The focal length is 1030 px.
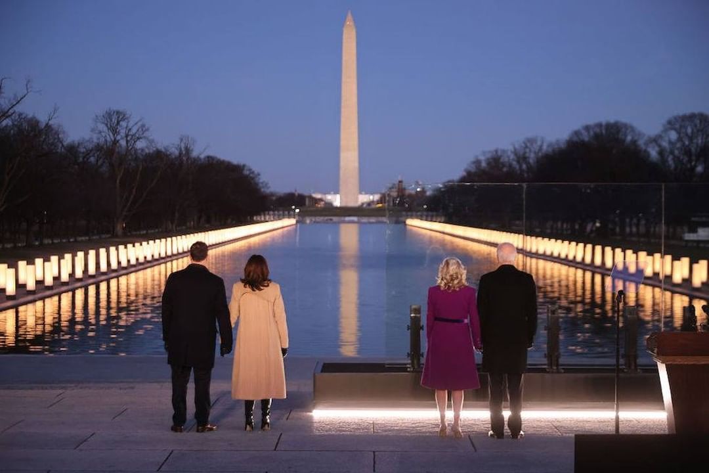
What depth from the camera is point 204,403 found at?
855 centimetres

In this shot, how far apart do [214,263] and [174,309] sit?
2913 centimetres

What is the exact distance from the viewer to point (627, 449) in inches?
186

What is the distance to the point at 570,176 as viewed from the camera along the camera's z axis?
252 ft

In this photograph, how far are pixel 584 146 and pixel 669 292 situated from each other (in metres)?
61.8

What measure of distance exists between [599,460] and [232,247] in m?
47.2

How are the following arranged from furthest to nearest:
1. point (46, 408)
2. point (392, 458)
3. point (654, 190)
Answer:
1. point (654, 190)
2. point (46, 408)
3. point (392, 458)

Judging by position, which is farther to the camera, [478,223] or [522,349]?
[478,223]

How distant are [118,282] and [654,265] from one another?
17.9 meters

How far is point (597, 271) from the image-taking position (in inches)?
687

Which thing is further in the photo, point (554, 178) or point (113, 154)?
point (554, 178)

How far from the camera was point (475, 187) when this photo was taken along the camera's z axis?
1313 cm

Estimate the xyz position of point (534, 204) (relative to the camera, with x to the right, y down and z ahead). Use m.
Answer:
(2.31, -0.41, 13.27)

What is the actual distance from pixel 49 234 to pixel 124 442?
200 feet

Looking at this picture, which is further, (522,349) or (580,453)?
(522,349)

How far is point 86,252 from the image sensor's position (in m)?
42.6

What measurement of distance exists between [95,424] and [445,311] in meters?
3.16

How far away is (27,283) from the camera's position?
24234 mm

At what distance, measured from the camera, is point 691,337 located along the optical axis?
623cm

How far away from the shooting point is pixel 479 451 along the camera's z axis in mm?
7754

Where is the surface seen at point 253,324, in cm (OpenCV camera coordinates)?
(-84, 73, 850)

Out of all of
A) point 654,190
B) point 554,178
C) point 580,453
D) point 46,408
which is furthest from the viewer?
point 554,178

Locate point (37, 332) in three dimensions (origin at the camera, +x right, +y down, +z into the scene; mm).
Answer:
(-5425, 1644, 17609)
